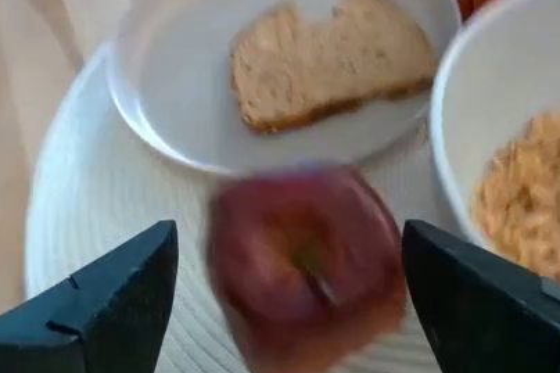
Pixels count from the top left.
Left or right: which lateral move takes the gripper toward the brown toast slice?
right
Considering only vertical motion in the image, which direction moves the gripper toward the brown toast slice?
up
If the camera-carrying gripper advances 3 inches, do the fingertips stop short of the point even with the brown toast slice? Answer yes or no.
yes
